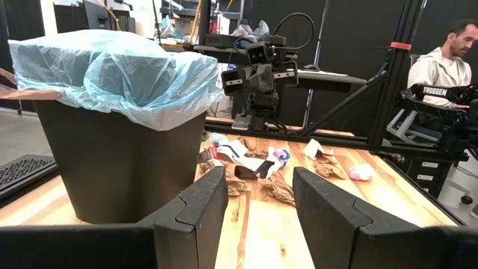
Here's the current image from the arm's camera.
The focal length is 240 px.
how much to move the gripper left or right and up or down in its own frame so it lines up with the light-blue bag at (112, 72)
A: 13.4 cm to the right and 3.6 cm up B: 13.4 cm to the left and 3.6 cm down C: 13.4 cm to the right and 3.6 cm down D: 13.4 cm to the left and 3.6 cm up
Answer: D
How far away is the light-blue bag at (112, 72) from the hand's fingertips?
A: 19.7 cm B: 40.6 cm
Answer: A
